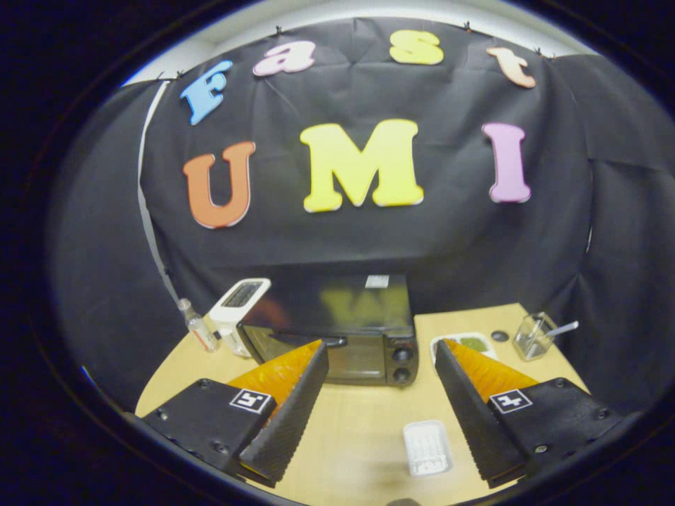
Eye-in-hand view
- depth reading for the black boxy toaster oven at column 351, row 337 (inches): 13.3
- depth reading for the wooden worktop at column 365, row 422 (inches): 12.3
- depth reading for point column 546, row 295 (inches): 22.3
- depth reading for point column 228, row 172 (inches): 25.6
